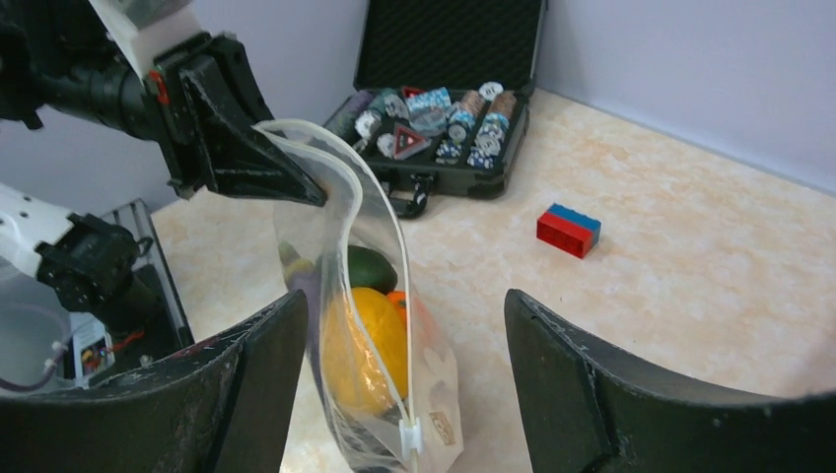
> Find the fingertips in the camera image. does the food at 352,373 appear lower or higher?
Lower.
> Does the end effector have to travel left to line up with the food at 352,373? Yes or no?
Yes.
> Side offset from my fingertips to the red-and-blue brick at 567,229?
17.9 cm to the right.
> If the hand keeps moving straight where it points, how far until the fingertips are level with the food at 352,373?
2.7 cm.
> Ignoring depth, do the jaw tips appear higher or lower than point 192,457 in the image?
Higher.
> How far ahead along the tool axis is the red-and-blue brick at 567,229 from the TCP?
25.1 cm.
